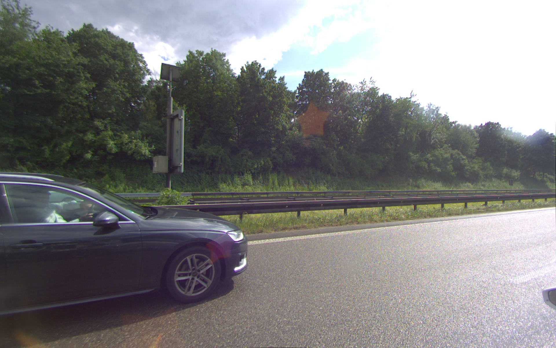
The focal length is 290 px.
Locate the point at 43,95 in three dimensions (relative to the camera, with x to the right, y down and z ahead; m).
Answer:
(-23.13, -7.57, 27.92)

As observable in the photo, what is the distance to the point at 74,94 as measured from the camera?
29676 millimetres

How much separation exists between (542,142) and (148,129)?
3787 inches

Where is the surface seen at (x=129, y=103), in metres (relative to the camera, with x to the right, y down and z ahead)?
(-18.83, -8.67, 35.74)

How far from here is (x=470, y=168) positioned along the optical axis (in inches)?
2541

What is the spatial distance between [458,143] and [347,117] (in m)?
33.8

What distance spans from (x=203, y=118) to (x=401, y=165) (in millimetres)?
36411

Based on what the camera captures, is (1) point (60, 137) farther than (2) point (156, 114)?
No

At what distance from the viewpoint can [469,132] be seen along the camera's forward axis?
255 ft

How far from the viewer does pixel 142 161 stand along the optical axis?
103ft

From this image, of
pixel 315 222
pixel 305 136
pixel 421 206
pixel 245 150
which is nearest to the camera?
pixel 315 222

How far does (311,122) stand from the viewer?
51328 millimetres

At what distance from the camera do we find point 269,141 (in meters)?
41.5

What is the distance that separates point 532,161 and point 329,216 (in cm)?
9816

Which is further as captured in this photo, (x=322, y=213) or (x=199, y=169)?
(x=199, y=169)

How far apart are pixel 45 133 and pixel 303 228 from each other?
31.2 meters

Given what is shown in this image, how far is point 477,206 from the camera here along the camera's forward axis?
1380 centimetres

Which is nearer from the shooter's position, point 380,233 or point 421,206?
point 380,233

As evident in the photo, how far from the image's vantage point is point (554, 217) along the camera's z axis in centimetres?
1100

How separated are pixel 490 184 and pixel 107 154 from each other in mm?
74529

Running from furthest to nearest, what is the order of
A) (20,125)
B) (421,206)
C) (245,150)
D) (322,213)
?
(245,150), (20,125), (421,206), (322,213)

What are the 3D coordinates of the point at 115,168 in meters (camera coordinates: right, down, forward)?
(-16.90, -0.80, 29.21)

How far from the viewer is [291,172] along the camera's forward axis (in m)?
41.1
